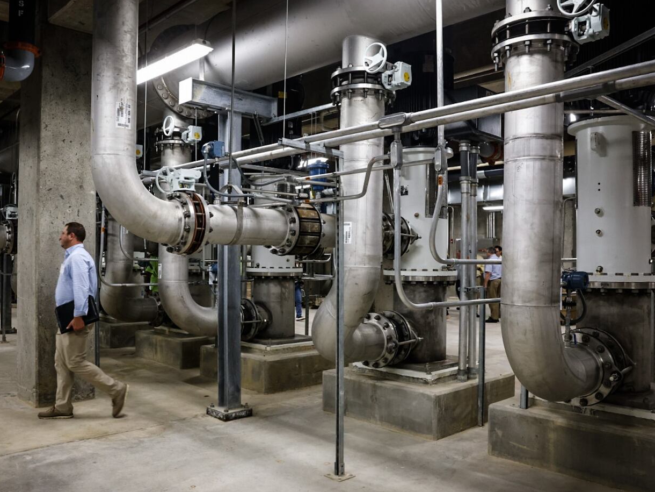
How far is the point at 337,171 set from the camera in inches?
130

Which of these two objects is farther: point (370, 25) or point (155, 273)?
point (155, 273)

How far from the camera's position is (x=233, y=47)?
10.6 feet

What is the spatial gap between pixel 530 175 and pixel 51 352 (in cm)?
389

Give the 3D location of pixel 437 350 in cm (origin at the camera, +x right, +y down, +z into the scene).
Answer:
(90, 86, 458)

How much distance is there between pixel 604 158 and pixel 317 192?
80.2 inches

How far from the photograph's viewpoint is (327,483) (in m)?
2.98

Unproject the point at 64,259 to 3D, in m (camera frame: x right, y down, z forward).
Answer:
(-2.05, 0.11, 4.21)

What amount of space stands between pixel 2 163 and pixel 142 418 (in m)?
8.07

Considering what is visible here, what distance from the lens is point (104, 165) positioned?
3141 millimetres

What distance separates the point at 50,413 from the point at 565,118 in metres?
4.92

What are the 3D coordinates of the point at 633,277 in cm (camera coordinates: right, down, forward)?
(180, 19, 337)

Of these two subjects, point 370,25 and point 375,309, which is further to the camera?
point 375,309

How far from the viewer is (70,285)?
13.2 feet

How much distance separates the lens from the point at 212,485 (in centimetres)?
290

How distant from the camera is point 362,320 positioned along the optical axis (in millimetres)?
3928

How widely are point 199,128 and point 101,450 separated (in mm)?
2575

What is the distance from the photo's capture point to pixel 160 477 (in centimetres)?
298

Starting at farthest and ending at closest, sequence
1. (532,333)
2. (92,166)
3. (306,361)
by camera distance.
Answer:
(306,361) → (92,166) → (532,333)

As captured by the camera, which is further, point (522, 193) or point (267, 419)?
point (267, 419)

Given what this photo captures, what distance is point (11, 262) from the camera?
829 centimetres

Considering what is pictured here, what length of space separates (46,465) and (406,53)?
13.6ft

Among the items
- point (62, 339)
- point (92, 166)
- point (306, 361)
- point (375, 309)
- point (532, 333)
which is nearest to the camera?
point (532, 333)
